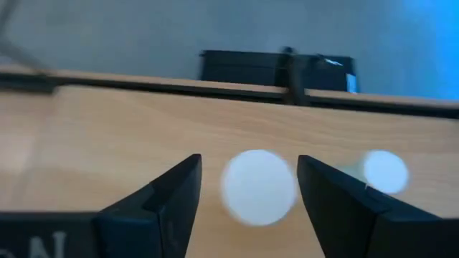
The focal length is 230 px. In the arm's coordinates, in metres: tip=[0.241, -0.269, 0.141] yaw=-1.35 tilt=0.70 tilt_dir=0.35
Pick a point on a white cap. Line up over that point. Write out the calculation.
White cap: pixel (259, 183)
Going straight down, the gripper lands at: (253, 176)
Error right in the picture ≈ 0.003 m
Error up in the picture ≈ -0.004 m
Picture right, in the arm's axes = (cos(yaw), sin(yaw)) = (cos(-1.35), sin(-1.35)) = (0.219, -0.976)
Picture up, in the arm's axes = (-sin(yaw), cos(yaw)) = (0.976, 0.219)
Move = error right × picture right + error up × picture up = 0.003 × (0.219, -0.976) + (-0.004) × (0.976, 0.219) = (-0.003, -0.004) m
New position = tip + move = (0.241, -0.269) + (-0.003, -0.004) = (0.238, -0.273) m
Length of the move = √((-0.003)² + (-0.004)²) = 0.005 m
Lined up before the move (within 0.02 m)? 0.005 < 0.02, so yes
